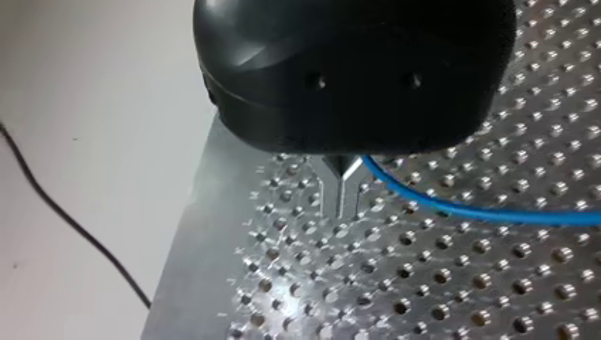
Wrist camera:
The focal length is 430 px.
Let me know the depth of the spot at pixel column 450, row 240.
The spot at pixel column 450, row 240 sits about 24.8cm away.
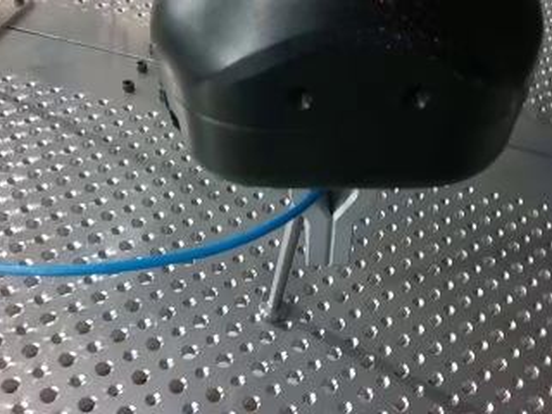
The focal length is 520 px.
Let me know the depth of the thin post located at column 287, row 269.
The thin post located at column 287, row 269 sits about 28.4cm away.
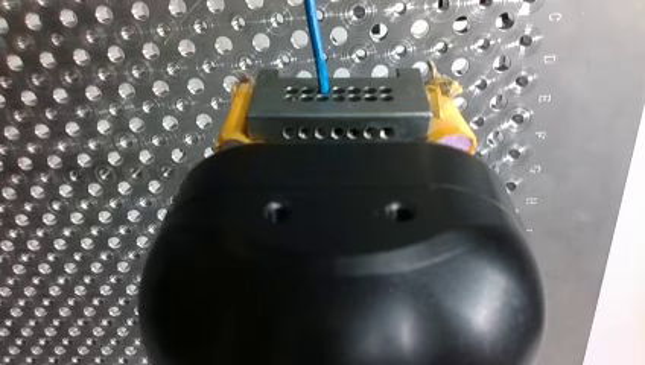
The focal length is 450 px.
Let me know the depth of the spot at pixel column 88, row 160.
The spot at pixel column 88, row 160 sits about 28.1cm away.
